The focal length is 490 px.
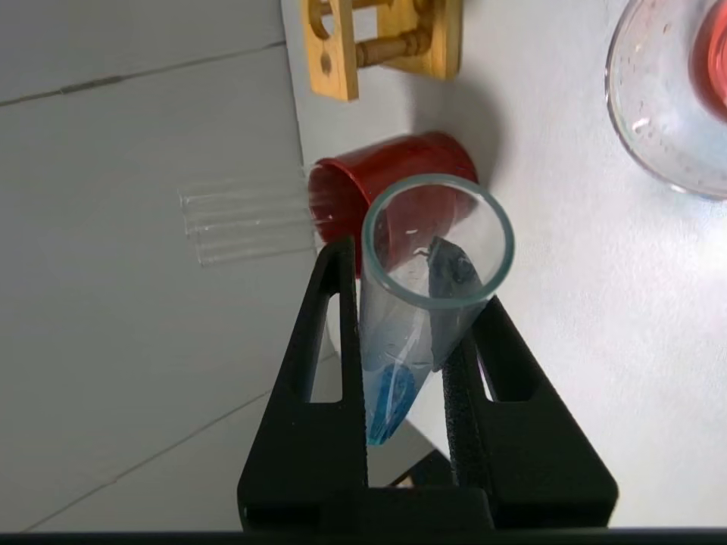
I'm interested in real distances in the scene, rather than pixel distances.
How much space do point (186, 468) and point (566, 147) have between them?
1.924 ft

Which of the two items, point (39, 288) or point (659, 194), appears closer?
point (659, 194)

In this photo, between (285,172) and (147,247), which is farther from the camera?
(285,172)

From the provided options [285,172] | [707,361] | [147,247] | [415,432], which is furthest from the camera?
[415,432]

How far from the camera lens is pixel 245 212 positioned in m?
0.516

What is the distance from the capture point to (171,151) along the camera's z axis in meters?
0.442

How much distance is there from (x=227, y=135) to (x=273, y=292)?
0.661 ft

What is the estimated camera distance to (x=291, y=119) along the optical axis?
50.1 centimetres

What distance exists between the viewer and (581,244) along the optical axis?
289mm

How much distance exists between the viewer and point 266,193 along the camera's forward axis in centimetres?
52.4

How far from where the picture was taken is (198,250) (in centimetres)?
50.3

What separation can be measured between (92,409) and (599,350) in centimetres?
48.5

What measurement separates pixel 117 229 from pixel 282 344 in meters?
0.266

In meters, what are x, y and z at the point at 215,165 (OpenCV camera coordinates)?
(-0.145, -0.105, 0.475)

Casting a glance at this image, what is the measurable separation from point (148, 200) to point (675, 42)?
1.353ft

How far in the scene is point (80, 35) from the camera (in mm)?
363

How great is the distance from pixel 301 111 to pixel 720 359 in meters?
0.398

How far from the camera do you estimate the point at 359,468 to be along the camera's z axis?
0.071m

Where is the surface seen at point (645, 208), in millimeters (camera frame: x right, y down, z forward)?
(143, -33, 249)

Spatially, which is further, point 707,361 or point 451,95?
point 451,95

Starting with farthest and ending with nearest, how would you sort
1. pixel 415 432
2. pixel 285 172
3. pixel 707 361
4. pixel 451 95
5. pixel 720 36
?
pixel 415 432, pixel 285 172, pixel 451 95, pixel 707 361, pixel 720 36

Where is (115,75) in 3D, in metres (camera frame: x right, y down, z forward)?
(-0.201, -0.160, 0.388)

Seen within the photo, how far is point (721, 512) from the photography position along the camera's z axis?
11.10 inches
